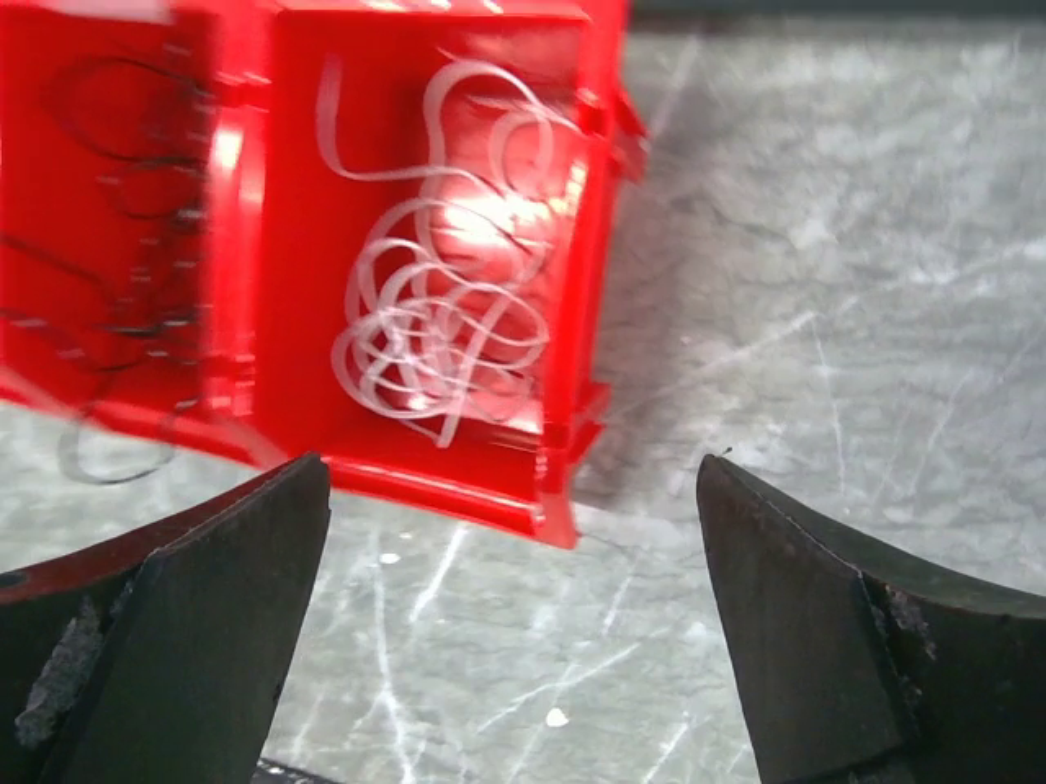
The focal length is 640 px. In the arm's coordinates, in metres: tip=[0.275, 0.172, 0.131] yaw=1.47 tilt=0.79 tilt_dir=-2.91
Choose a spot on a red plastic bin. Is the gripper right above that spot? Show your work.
Red plastic bin: at (510, 232)
Spot straight below the gripper: (564, 432)
Error right in the image ≈ -0.045 m
Error up in the image ≈ 0.065 m
Image right, in the arm's axes = (cos(yaw), sin(yaw)) = (cos(1.47), sin(1.47)) = (0.101, 0.995)
Image up, in the arm's axes = (-sin(yaw), cos(yaw)) = (-0.995, 0.101)
Move = error right · image right + error up · image up = -0.045 · (0.101, 0.995) + 0.065 · (-0.995, 0.101) = (-0.069, -0.038) m
Goal = tip + move = (0.275, 0.172) + (-0.069, -0.038) = (0.206, 0.134) m
Length of the move = √((-0.069)² + (-0.038)²) = 0.079 m
Lined up (within 0.02 m)? 0.079 ≥ 0.02, so no
